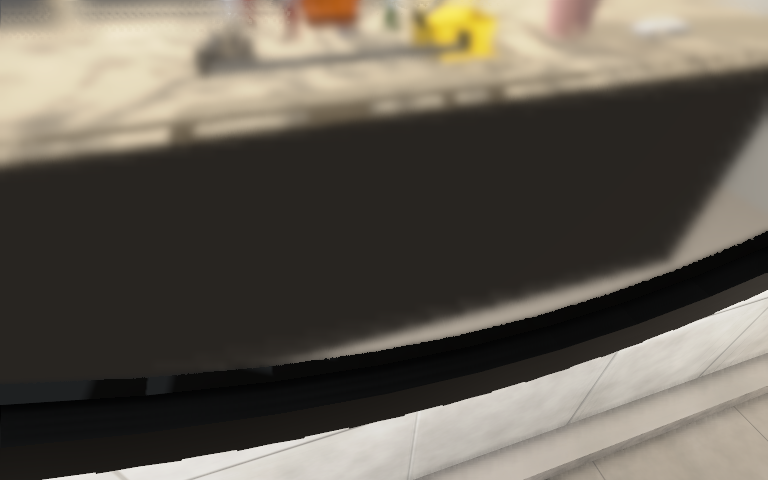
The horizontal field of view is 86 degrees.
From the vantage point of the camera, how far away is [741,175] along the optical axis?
0.248 meters

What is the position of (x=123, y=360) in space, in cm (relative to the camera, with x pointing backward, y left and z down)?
(-18.7, 11.8, 5.5)

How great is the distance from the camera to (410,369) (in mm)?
267

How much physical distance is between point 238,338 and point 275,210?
0.078 metres

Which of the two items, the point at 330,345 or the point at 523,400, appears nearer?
the point at 330,345

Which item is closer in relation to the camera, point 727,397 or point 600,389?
point 600,389

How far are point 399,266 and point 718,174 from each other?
0.197 meters

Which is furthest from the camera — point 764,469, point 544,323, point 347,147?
point 764,469

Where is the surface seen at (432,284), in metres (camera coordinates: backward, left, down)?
(-0.222, -0.026, 0.024)

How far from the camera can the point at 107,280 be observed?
15.7cm

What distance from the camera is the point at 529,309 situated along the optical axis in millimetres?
272

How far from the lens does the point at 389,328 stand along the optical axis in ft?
0.774

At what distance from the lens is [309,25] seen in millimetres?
122

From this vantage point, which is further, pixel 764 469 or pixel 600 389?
pixel 764 469

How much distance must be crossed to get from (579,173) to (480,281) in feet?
0.251

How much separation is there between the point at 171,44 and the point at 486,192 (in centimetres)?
13.4

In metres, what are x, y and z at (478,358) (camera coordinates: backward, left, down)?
(-0.281, -0.064, 0.081)

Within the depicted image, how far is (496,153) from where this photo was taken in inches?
6.95

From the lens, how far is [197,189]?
144 mm

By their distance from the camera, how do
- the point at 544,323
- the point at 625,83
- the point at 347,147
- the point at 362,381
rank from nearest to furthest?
the point at 347,147, the point at 625,83, the point at 362,381, the point at 544,323

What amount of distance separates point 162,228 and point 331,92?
7.9 centimetres

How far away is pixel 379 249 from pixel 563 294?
0.150m

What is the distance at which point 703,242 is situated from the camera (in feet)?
0.945
